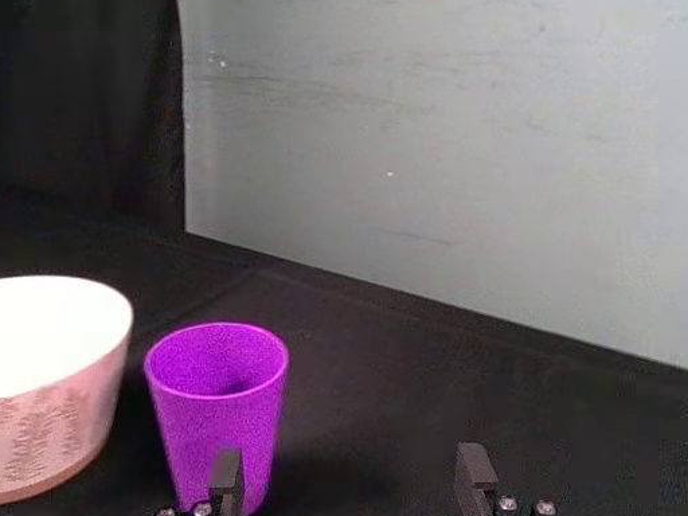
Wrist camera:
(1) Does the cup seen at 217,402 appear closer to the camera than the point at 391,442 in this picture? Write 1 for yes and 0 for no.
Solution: 1
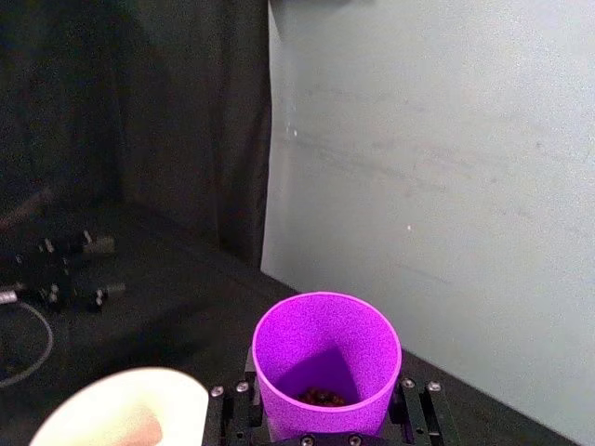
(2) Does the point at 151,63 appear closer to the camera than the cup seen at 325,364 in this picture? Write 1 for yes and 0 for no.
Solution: 0
